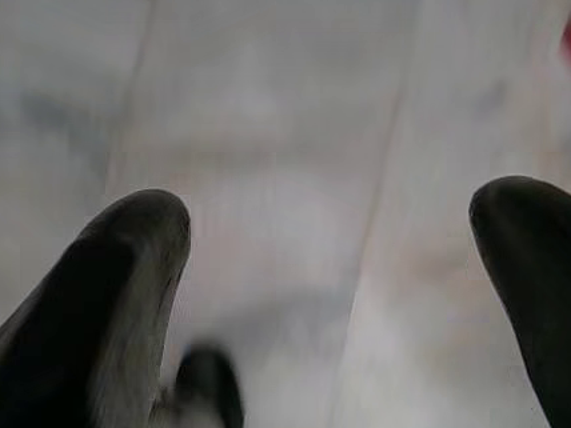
The surface at (290, 59) — depth? 60.4 cm
Can you see whether the surface at (491, 238) or the surface at (240, 183) is farther from the camera? The surface at (240, 183)
Is the surface at (490, 139) in excess of 30 cm from the lens? True or false? True
How far is the surface at (240, 183) located from the surface at (290, 59)? 15.0 cm
how far away is the surface at (275, 207) from the camera in this shot 60.6 cm
Need depth of the surface at (332, 334) from the camera. 60.5 cm
